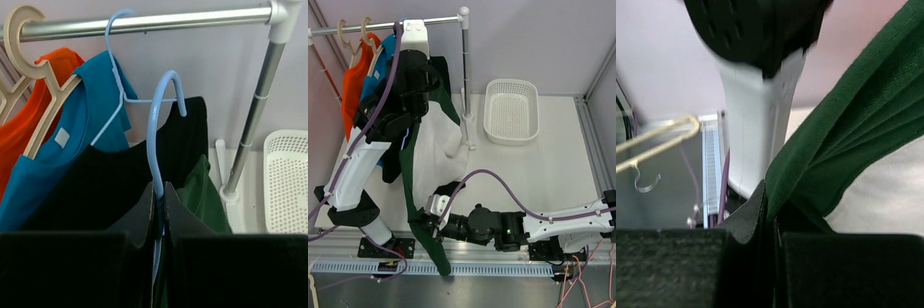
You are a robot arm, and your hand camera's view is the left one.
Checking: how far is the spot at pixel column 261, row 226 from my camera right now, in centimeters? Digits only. 63.3
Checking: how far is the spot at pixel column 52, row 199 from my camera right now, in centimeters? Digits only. 30.7
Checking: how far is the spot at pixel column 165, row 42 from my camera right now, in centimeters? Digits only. 53.8
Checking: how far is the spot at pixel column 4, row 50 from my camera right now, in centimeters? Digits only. 60.0
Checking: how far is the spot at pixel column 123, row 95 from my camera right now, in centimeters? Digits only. 52.1
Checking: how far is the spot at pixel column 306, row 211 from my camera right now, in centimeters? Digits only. 64.0
